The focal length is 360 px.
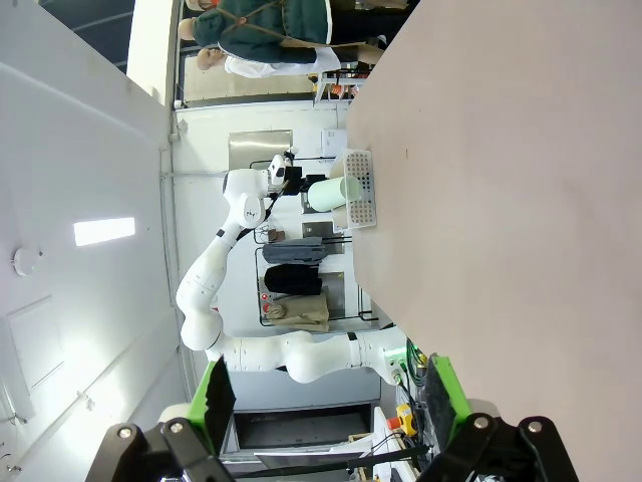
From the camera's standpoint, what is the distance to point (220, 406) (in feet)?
0.37

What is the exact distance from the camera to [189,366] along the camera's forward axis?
4.23 m

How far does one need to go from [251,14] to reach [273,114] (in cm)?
247.0

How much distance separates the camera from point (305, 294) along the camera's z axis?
4.30 meters

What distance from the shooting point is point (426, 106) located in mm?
516

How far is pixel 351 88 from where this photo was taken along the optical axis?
10.490ft

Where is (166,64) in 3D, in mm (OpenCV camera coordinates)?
(-1805, -2161, 3534)

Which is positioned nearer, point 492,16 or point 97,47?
point 492,16

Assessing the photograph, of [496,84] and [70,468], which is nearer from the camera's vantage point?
[496,84]

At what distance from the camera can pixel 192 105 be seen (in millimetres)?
3952

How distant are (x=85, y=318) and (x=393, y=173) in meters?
2.41

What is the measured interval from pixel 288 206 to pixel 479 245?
3896 millimetres

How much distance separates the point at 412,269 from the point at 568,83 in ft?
1.52

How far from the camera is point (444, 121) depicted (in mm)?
467

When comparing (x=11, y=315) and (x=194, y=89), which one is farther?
(x=194, y=89)

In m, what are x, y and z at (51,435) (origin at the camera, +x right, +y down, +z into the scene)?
(-1.619, 1.090, 1.531)

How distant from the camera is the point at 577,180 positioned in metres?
0.24

